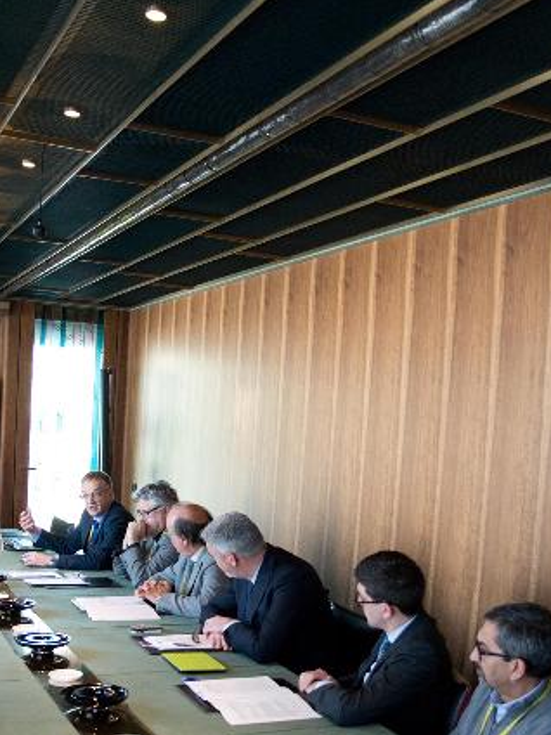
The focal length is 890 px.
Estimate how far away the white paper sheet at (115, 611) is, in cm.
416.0
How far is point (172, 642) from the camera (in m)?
3.545
